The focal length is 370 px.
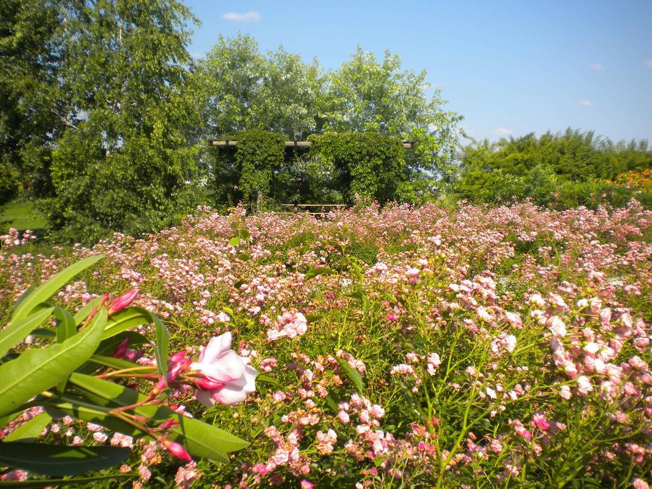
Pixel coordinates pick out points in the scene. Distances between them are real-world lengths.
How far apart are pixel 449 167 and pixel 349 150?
5.88 meters

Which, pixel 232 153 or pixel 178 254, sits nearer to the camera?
pixel 178 254

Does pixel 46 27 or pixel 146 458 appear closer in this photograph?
pixel 146 458

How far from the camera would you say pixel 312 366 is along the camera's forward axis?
1.66m

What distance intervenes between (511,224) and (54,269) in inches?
288

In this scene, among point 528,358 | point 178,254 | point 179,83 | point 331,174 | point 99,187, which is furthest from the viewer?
point 331,174

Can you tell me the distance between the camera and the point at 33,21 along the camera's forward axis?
8.58 m

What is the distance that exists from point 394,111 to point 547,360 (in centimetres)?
1755

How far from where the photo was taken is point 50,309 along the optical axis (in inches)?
26.8

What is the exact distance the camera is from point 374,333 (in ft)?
6.64

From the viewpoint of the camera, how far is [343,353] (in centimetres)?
166

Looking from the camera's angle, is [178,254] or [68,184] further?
[68,184]

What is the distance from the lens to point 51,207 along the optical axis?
782cm

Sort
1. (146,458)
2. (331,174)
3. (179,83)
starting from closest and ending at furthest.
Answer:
(146,458) < (179,83) < (331,174)

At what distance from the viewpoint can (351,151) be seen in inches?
539

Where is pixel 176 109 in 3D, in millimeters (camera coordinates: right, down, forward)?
(-3305, -2969, 8148)

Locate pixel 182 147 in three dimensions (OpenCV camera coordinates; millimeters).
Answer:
(-3547, -2399, 9133)

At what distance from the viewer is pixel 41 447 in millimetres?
562

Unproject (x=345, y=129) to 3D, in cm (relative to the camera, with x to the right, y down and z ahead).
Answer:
(91, -538, 1730)

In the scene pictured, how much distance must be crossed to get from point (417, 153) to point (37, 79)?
13.4 meters

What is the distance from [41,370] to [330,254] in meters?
4.72

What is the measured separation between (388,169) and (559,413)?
13.5m

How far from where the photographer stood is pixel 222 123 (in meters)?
17.6
